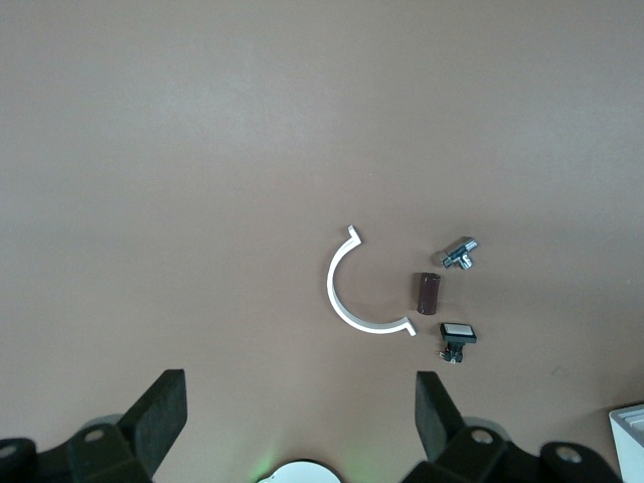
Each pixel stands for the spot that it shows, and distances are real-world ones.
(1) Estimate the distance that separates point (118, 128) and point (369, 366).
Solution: It's about 56.1 centimeters.
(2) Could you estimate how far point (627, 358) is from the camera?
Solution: Looks like 62.0 centimeters.
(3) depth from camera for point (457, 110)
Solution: It's about 55.7 centimeters away.
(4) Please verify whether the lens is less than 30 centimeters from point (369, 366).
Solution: No
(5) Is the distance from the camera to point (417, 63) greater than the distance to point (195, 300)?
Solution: No
